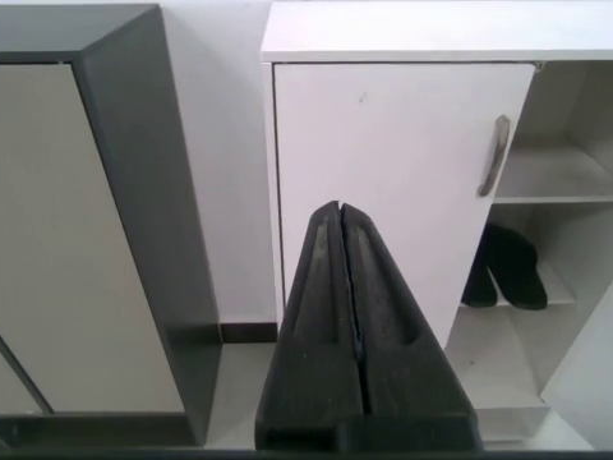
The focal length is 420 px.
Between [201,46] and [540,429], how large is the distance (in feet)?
3.124

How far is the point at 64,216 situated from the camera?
19.41 inches

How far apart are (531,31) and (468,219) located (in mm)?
209

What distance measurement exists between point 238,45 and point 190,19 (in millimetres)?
75

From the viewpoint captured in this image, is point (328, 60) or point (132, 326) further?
point (132, 326)

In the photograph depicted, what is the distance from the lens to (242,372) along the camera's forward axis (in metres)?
0.996

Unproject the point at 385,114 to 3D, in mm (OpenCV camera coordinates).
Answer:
(76, -113, 419)

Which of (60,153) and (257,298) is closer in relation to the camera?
(60,153)

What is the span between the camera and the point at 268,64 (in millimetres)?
388

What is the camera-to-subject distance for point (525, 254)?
2.472ft

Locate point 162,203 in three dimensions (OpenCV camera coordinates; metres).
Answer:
(-0.209, -0.038, 0.618)

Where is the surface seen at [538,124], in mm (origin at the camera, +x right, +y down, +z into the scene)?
(395, -180, 730)

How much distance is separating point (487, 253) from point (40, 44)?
2.370ft

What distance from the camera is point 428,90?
1.329 feet

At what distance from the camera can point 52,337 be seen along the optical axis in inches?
25.03

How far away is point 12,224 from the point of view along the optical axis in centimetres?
50.2

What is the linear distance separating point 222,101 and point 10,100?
0.336 metres

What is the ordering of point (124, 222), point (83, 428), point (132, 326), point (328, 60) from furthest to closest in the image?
1. point (83, 428)
2. point (132, 326)
3. point (124, 222)
4. point (328, 60)

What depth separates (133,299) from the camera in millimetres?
579

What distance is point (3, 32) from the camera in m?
0.455

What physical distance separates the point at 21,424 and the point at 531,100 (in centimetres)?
112.5

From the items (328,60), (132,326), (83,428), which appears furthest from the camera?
(83,428)

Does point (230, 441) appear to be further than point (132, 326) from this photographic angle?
Yes
